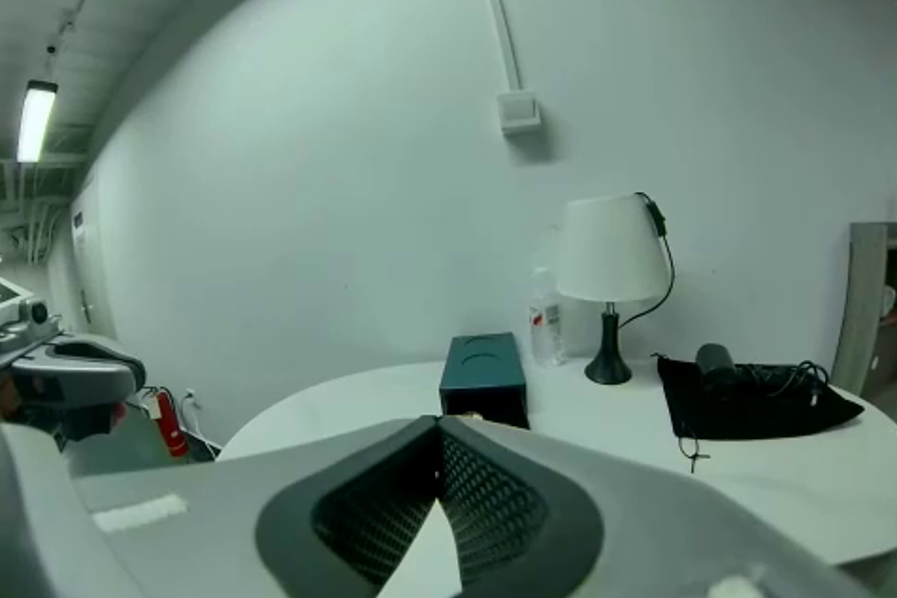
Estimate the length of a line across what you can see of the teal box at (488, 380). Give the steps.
Physical span ≈ 14.7 cm
Edges: (441, 380), (524, 380)
Apparent span = 524 − 441 = 83 px
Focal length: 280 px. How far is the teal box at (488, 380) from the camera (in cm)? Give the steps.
Depth = focal length × physical span / apparent span = 280 × 14.7 / 83 = 49.6 cm
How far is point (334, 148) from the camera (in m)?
0.724
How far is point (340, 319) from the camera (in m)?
0.809
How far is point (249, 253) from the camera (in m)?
0.882
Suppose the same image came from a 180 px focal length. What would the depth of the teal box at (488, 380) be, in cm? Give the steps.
Depth = focal length × physical span / apparent span = 180 × 14.7 / 83 = 31.9 cm
